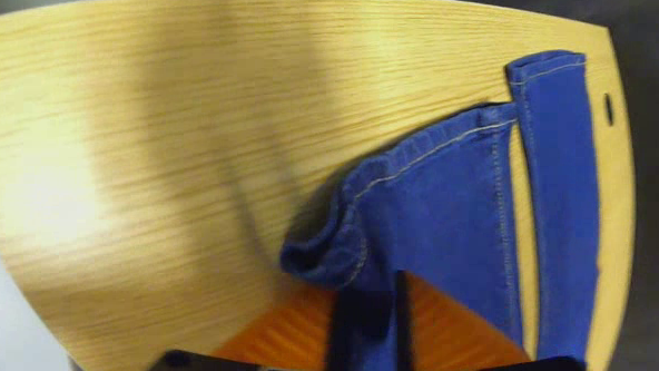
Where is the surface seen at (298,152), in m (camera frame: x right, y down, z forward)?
(-0.013, -0.016, 0.149)

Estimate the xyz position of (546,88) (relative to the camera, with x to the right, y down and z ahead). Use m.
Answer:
(0.197, -0.095, 0.269)

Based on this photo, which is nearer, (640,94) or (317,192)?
(317,192)

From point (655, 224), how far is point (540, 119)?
2.106ft

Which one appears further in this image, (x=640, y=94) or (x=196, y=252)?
(x=640, y=94)

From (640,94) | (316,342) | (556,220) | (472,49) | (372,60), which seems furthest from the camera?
(640,94)

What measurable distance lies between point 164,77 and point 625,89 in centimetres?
78.7

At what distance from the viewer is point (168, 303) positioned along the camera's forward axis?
4.82 inches

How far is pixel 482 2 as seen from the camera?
62.3 centimetres

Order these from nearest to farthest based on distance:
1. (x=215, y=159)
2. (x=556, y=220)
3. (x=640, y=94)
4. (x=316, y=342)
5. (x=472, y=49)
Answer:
1. (x=316, y=342)
2. (x=215, y=159)
3. (x=472, y=49)
4. (x=556, y=220)
5. (x=640, y=94)

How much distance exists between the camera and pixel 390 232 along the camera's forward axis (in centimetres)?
16.8

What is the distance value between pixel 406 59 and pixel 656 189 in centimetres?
75.0

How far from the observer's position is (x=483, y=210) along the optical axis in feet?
0.699

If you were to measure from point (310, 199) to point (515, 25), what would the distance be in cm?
24.8

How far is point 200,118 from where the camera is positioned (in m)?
0.125

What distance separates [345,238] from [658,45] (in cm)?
73.0

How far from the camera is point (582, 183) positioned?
0.335 metres

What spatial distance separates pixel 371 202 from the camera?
0.161 m

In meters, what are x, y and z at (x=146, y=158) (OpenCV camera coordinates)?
(-0.065, -0.008, 0.115)

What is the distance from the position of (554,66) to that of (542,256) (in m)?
0.213

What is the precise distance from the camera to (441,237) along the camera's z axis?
0.629ft

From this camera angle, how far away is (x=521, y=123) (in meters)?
0.247

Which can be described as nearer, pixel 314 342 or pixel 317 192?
pixel 314 342
